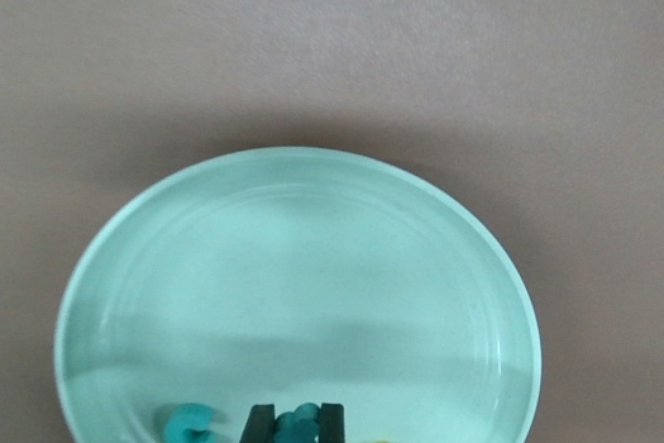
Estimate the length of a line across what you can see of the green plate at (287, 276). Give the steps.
Real size ≈ 18.7 cm
Edge pixels: (60, 313), (535, 323)
Size in the image = √((535 − 60)² + (323 − 313)²) = 475 px
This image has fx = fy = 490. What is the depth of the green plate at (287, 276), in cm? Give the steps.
Depth = focal length × real size / size in the image = 490 × 18.7 / 475 = 19.3 cm
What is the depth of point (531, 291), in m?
0.22
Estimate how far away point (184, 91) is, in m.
0.19
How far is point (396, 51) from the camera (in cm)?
18.8
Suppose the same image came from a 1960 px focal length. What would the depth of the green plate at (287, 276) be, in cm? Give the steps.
Depth = focal length × real size / size in the image = 1960 × 18.7 / 475 = 77.2 cm
